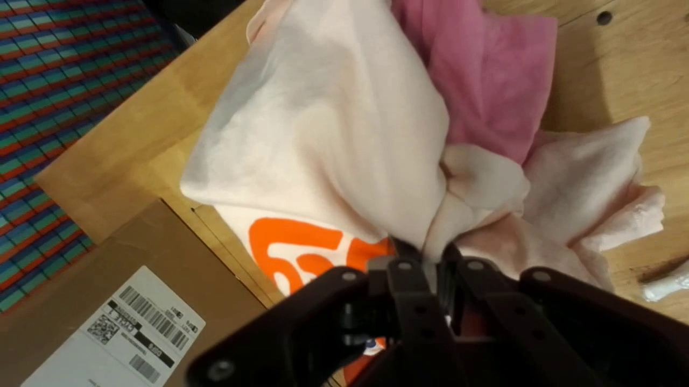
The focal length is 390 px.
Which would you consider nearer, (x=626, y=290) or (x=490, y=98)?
(x=490, y=98)

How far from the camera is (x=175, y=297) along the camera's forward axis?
1.527ft

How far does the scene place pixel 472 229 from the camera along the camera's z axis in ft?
0.537

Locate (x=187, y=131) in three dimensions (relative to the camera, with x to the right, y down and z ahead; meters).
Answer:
(-0.179, -0.072, 0.444)

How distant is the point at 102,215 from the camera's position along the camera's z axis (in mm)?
573

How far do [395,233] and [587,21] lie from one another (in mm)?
236

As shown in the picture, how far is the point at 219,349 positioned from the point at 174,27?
142.5cm

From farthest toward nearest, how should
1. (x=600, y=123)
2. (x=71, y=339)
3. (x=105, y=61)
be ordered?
1. (x=105, y=61)
2. (x=71, y=339)
3. (x=600, y=123)

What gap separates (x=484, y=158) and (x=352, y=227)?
6.4 cm

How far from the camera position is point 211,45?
1.240 feet

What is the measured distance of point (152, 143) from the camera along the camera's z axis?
1.535 feet

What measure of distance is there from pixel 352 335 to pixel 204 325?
1.357 feet

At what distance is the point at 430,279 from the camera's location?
15.3cm

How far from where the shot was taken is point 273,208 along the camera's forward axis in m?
0.164

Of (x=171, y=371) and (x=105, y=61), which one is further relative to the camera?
(x=105, y=61)

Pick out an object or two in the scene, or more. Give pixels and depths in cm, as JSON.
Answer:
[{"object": "peach shirt", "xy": [323, 123], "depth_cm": 15.6}]

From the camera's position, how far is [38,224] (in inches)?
31.85

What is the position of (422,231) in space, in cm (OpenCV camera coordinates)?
(3.0, 1.4, 15.5)
